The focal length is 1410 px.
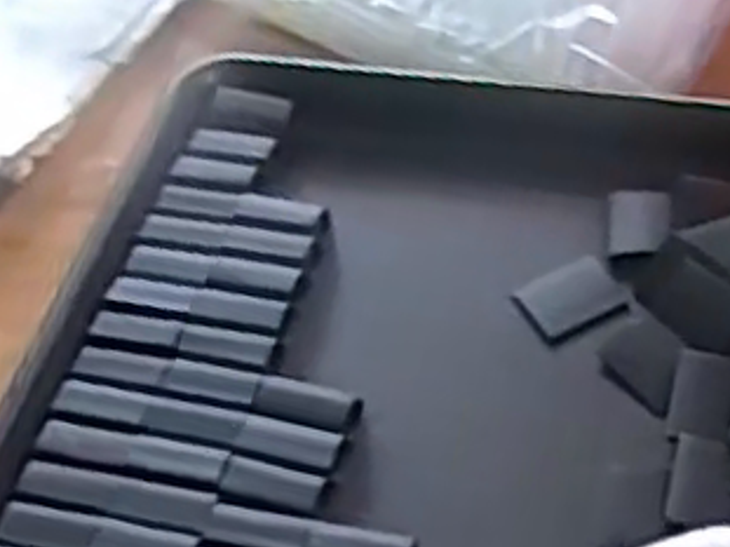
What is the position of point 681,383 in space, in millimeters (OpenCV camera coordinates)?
(103, 36, 454)

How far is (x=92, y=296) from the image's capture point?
1.632ft

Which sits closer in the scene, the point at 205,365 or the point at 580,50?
the point at 205,365

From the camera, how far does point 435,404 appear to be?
0.47 meters

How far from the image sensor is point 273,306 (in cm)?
48.9

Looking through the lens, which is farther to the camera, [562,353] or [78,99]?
[78,99]

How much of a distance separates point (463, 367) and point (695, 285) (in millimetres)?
83

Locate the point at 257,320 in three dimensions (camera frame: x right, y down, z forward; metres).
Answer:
(-0.037, 0.016, 0.487)

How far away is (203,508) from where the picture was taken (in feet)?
1.43

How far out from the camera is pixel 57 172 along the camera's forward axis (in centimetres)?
56.1

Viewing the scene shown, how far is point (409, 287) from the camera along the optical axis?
501mm

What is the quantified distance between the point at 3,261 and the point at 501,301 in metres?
0.19

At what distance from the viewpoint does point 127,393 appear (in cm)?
47.0

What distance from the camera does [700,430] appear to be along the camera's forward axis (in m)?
0.44

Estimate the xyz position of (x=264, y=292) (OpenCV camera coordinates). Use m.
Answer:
(-0.035, 0.006, 0.495)

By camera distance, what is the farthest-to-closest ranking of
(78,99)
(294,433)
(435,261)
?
(78,99) > (435,261) > (294,433)

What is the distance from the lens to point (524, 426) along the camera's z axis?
460 mm

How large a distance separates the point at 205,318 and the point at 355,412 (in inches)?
2.64

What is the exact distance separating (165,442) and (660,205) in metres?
0.20

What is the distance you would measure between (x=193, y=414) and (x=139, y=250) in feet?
0.26

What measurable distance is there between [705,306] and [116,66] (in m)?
0.27

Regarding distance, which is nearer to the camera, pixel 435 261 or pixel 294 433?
pixel 294 433

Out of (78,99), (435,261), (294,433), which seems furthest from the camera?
(78,99)
